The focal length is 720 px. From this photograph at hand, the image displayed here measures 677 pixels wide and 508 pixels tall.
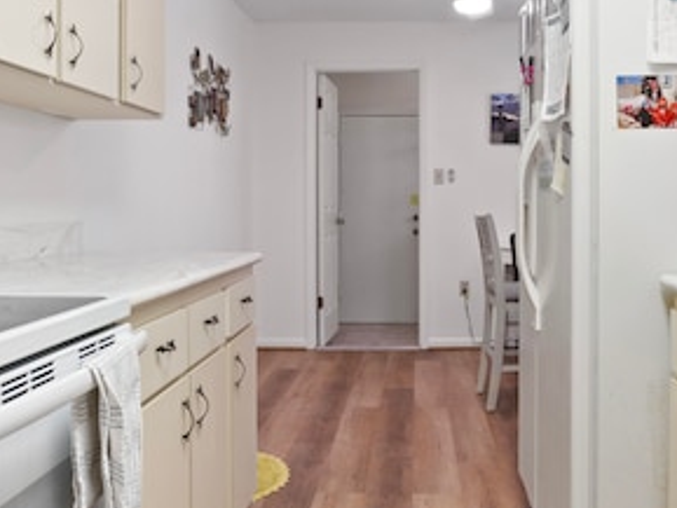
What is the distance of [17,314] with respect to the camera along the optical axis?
1129 mm

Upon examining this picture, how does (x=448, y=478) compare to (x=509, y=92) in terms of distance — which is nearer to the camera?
(x=448, y=478)

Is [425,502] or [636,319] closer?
[636,319]

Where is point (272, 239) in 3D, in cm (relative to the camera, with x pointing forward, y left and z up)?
(531, 46, 11)

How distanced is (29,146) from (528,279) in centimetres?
150

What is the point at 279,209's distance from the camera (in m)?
5.29

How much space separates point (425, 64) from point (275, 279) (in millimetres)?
1883

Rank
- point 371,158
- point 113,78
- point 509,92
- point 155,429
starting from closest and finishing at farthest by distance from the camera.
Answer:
1. point 155,429
2. point 113,78
3. point 509,92
4. point 371,158

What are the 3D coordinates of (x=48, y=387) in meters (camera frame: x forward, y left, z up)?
(0.99, 0.37, -0.17)

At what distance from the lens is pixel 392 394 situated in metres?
4.07

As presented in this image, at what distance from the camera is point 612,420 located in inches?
68.6

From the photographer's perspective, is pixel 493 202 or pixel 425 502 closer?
pixel 425 502

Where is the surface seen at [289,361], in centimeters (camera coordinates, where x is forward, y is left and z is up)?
(492, 31, -71)

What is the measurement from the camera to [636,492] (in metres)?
1.74

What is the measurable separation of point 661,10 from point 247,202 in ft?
12.2

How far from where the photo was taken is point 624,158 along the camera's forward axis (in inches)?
66.8

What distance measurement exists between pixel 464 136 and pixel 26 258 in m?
3.55

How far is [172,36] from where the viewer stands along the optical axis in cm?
344

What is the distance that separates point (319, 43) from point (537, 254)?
3.45 metres

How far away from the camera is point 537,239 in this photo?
84.6 inches

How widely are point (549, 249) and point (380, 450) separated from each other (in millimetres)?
1494

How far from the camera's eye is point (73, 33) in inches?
69.4

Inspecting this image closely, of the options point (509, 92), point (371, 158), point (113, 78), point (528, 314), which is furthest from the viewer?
point (371, 158)
